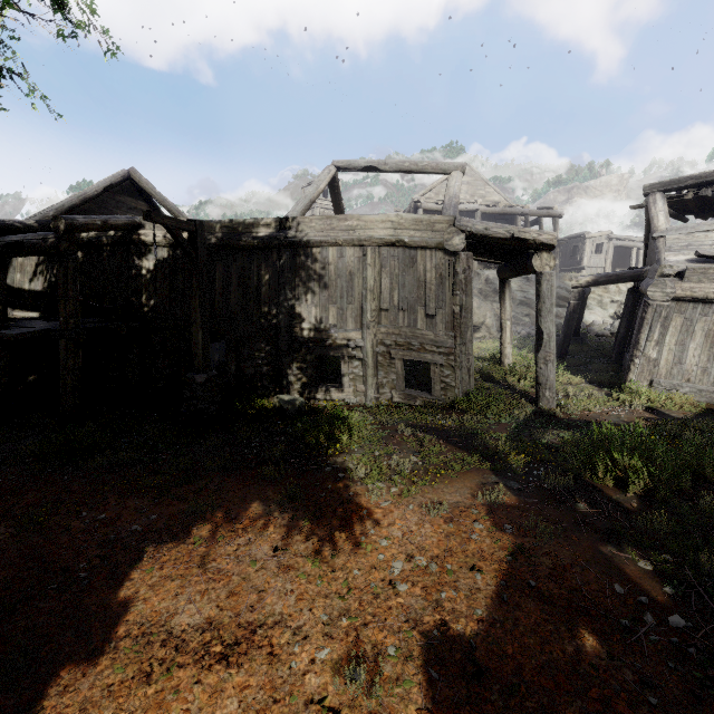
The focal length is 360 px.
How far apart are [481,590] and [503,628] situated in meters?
0.43

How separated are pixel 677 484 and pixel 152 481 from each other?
8157 millimetres

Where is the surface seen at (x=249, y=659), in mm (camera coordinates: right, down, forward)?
(-885, 2491, 2936)

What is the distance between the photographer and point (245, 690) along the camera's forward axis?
8.82 feet

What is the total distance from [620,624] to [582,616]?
0.93 feet

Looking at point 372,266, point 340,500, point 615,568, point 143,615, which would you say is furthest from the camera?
point 372,266

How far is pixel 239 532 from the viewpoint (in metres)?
4.51

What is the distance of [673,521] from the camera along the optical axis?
4.35 m

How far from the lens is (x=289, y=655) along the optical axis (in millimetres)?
2938

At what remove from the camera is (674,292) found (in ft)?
29.3

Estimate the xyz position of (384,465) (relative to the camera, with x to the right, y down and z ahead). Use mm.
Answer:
(456, 1815, 5957)

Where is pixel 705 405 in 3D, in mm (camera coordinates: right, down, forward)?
(8514, 1185, 8719)

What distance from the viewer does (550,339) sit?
28.8 ft

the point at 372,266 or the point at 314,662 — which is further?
the point at 372,266

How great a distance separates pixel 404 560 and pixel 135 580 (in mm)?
2914

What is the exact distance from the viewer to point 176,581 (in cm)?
379

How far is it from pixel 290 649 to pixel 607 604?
2.93m

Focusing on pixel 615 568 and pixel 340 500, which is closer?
pixel 615 568

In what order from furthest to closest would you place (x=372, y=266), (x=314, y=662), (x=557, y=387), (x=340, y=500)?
(x=557, y=387)
(x=372, y=266)
(x=340, y=500)
(x=314, y=662)

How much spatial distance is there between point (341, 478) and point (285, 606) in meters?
2.54

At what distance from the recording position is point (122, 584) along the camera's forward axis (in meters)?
3.79

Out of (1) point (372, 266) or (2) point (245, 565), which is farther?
(1) point (372, 266)

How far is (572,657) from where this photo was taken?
2.87 m
